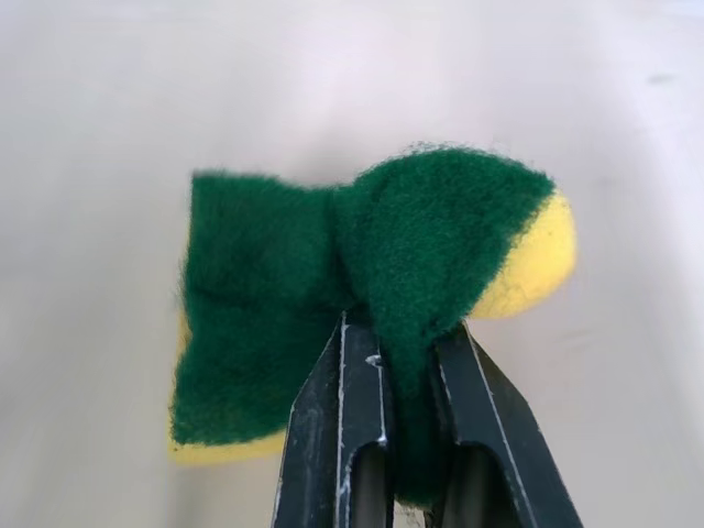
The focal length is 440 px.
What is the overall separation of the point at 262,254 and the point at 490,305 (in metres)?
0.051

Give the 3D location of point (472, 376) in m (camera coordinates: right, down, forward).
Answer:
(0.019, 0.017, 0.065)

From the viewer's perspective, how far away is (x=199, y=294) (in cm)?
10.0

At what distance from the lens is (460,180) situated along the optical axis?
77 millimetres

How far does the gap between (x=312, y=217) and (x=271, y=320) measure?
0.081 feet

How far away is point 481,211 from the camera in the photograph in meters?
0.076

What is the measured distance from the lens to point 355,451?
0.186ft

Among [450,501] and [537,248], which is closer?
[450,501]

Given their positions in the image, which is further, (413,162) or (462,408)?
(413,162)

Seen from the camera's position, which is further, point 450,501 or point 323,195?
point 323,195

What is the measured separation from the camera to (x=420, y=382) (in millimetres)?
69

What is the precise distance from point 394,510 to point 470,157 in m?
0.060

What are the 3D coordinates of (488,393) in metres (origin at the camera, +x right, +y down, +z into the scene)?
(0.021, 0.019, 0.064)

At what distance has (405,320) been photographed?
2.73 inches

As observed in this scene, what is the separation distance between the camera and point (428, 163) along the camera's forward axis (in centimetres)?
8.0

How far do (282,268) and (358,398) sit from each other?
0.042 metres

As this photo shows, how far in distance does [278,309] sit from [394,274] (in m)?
0.034

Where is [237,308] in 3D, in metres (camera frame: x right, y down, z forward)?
(-0.024, 0.010, 0.098)

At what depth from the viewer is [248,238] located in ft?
0.327

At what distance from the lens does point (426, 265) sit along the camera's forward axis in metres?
0.073

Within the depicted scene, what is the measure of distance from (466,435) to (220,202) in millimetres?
75
